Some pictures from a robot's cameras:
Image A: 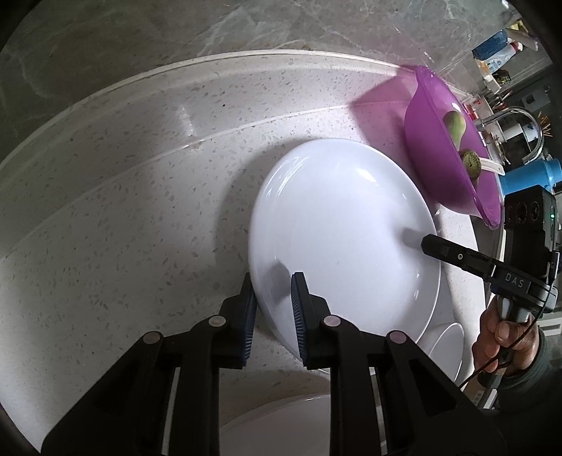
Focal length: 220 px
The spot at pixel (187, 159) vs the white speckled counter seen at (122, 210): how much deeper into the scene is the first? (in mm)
25 millimeters.
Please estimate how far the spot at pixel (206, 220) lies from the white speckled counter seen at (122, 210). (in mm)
78 millimeters.
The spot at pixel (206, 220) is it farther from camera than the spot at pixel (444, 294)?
No.
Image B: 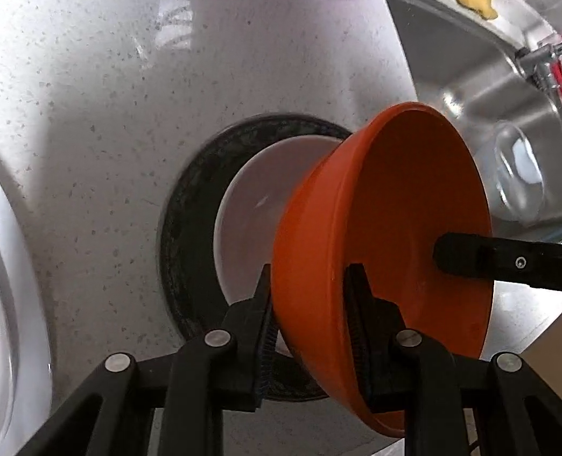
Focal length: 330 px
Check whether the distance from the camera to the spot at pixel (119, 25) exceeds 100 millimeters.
Yes.
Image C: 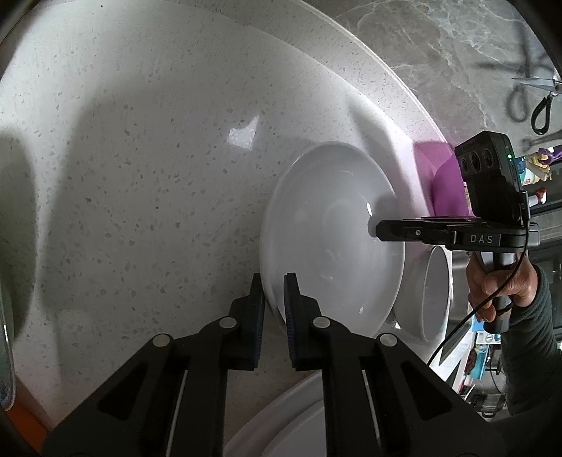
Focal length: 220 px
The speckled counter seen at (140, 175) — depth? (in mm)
136 millimeters.
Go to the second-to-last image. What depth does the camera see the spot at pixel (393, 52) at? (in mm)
341 millimeters.
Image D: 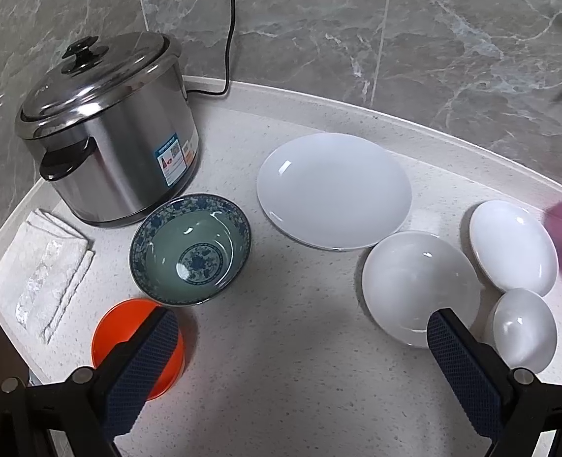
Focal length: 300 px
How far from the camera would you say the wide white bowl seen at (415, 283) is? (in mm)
405 millimeters.
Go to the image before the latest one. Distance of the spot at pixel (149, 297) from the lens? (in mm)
133 millimeters.
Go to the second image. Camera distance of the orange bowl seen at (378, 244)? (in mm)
165 millimeters.
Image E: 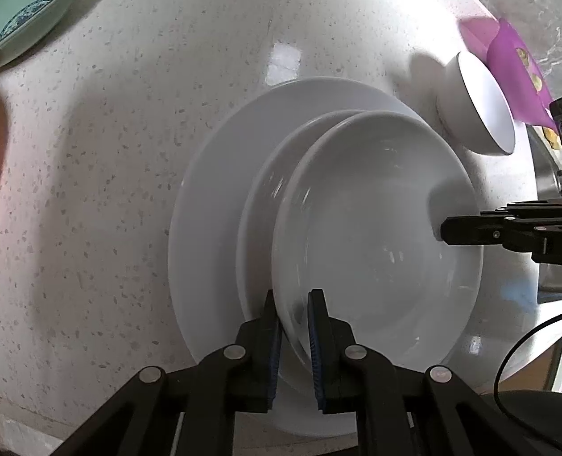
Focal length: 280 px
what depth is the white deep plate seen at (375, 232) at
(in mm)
176 millimeters.
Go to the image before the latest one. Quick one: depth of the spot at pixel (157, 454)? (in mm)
278 millimeters.
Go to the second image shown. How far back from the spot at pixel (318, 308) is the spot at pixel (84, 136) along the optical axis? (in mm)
117 millimeters.
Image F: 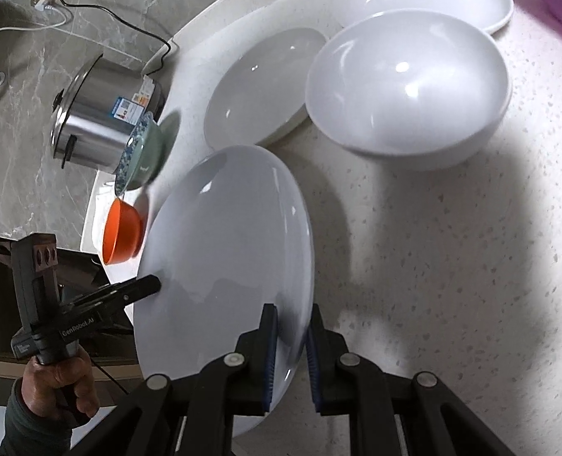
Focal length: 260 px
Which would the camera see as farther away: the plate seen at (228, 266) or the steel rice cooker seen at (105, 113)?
The steel rice cooker.
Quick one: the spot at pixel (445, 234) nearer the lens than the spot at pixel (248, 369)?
No.
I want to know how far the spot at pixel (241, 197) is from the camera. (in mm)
178 millimeters.
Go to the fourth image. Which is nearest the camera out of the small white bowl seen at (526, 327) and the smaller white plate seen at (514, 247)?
The small white bowl.
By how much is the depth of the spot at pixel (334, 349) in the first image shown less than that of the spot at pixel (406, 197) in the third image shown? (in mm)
252 millimeters.
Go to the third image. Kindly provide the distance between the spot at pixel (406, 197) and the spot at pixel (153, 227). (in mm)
359 millimeters.
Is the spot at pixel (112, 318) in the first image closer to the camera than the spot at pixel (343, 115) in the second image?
Yes.
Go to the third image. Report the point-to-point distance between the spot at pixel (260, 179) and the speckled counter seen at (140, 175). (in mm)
103 millimeters.
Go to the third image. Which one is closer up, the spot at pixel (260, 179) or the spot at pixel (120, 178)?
The spot at pixel (120, 178).
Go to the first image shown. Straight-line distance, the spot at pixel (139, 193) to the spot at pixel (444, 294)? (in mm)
426 millimeters.
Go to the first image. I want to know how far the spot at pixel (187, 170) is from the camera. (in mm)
174 millimeters.
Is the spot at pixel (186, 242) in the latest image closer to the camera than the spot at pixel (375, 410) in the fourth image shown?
Yes.
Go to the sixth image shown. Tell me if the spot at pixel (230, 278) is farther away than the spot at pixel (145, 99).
No.
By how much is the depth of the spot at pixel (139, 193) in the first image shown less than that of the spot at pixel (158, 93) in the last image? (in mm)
271 millimeters.
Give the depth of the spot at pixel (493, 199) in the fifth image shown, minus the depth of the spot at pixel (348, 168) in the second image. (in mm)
235 millimeters.
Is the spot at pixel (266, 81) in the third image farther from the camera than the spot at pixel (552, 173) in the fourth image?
No.
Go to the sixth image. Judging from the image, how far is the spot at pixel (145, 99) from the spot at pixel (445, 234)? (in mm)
519 millimeters.
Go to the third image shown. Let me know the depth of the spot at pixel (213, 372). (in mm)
54 millimeters.
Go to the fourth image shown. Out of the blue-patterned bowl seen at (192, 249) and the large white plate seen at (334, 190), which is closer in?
The blue-patterned bowl.
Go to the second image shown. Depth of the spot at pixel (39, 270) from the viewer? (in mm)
176 millimeters.
